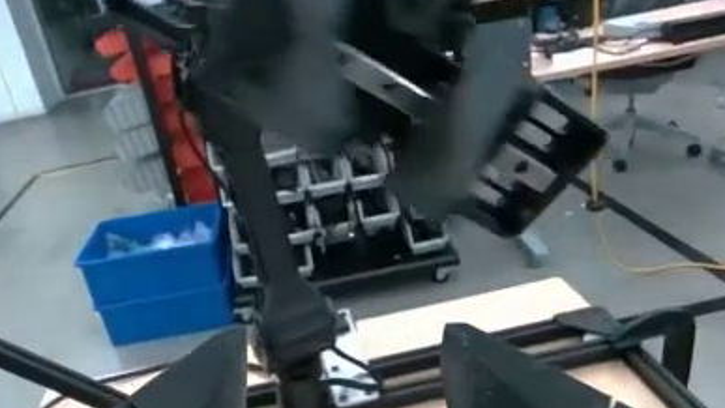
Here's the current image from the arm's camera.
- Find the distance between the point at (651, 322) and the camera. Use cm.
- 72.8 centimeters
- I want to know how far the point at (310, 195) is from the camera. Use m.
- 2.400 meters
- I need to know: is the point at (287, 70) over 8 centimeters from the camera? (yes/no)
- Yes
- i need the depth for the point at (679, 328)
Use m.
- 0.733 meters
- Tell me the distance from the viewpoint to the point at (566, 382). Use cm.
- 8.2 centimeters
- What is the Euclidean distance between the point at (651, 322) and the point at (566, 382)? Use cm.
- 72.2 centimeters
